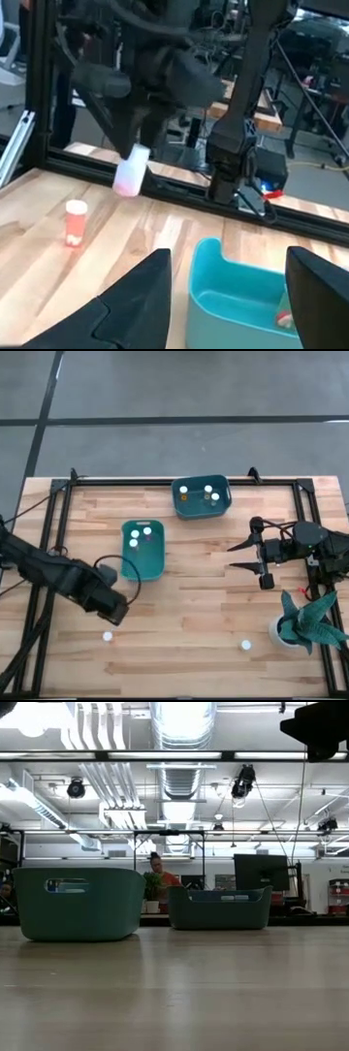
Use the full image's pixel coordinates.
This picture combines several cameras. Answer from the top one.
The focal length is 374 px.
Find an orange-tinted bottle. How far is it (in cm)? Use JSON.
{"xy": [75, 222], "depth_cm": 49.9}
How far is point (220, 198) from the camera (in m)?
0.692
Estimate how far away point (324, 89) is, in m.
3.549
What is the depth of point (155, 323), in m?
0.080
